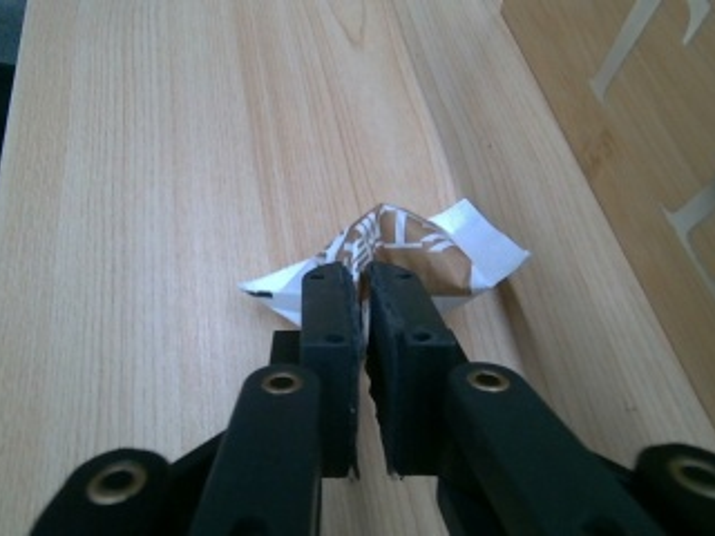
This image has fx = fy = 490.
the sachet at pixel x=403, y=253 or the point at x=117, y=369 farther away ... The point at x=117, y=369.
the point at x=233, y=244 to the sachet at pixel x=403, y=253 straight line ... 5.9cm.
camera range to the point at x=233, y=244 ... 13.5cm.
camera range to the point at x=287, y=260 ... 13.3cm.
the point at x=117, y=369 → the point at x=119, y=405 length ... 0.9cm.
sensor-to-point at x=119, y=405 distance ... 11.4cm.
